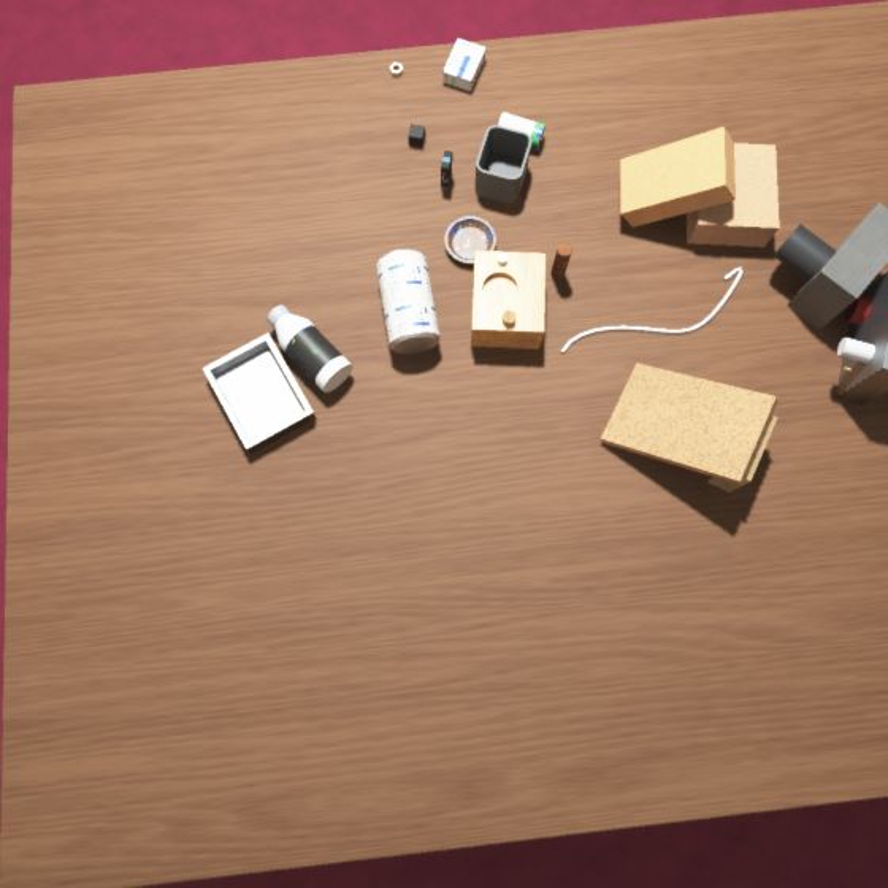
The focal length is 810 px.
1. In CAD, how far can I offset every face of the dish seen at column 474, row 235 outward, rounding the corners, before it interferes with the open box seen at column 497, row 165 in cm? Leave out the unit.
4
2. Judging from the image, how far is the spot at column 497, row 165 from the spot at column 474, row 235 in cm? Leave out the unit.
11
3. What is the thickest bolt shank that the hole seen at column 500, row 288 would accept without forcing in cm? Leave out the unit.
5
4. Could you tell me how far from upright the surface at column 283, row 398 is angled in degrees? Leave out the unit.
90
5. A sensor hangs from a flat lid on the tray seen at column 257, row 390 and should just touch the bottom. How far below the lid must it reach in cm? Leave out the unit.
2
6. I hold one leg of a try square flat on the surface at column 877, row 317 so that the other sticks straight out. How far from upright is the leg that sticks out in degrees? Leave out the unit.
90
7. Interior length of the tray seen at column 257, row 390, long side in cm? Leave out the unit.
11
